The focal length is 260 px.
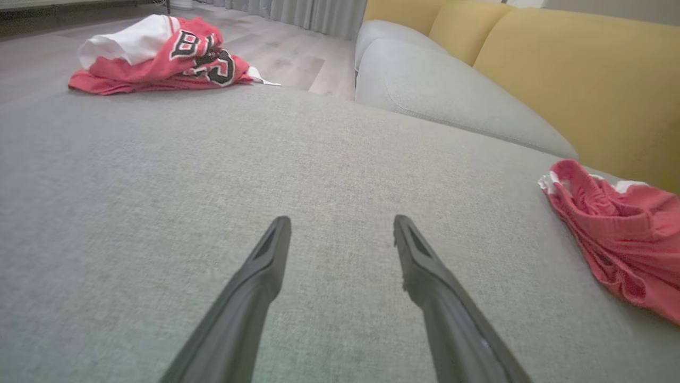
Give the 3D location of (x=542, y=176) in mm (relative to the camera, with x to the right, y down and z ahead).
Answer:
(259, -34, 326)

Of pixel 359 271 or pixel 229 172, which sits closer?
pixel 359 271

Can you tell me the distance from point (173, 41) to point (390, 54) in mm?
904

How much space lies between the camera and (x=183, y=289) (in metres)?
0.141

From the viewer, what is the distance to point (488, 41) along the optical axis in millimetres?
1348

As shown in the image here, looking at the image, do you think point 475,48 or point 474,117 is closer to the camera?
point 474,117

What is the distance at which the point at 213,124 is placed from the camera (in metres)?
0.259

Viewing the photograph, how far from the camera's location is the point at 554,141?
64.7 cm

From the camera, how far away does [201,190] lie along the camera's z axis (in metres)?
0.190

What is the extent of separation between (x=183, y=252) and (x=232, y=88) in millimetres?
273

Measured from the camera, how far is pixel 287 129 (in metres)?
0.278

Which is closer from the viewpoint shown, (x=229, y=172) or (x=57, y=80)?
(x=229, y=172)

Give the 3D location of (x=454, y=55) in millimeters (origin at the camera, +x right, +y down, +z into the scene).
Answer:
(750, -977, 1684)

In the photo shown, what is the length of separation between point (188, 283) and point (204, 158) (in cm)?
11.3

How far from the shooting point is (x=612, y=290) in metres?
0.200

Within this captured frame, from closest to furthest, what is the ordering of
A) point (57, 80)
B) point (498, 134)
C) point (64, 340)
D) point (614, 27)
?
point (64, 340), point (498, 134), point (614, 27), point (57, 80)

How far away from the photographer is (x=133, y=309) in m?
0.130

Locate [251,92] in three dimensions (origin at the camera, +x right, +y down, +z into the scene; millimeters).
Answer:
(-121, -149, 348)

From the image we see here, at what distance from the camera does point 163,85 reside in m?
0.300

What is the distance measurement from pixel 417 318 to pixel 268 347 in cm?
8.8

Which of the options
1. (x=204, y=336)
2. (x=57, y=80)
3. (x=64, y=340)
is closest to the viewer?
(x=204, y=336)

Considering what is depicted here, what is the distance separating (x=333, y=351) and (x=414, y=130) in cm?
30.9

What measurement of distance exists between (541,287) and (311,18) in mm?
3853
